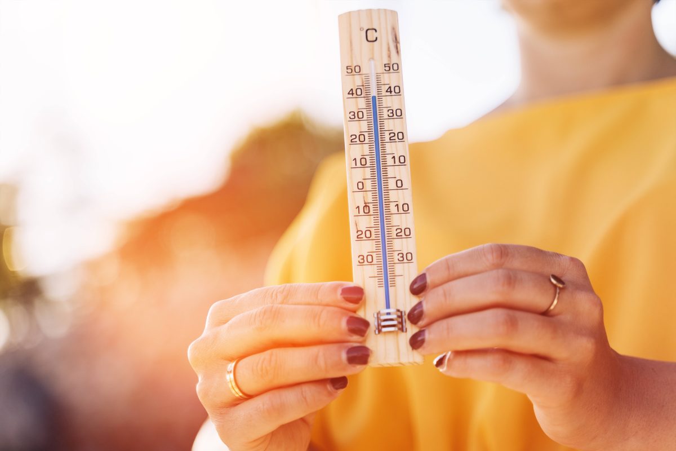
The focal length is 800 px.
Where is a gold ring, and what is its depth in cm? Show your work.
Position in the image: (233, 383)
Opposite edges: (228, 363), (240, 399)
Span in the image = sqrt((240 - 228)**2 + (399 - 363)**2) = 38 px
Real span ~ 1.9 cm
Depth = focal length * real span / span in the image = 800 * 1.9 / 38 = 40.0 cm
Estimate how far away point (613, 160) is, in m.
0.538
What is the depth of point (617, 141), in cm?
54.9
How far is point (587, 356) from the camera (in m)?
0.367
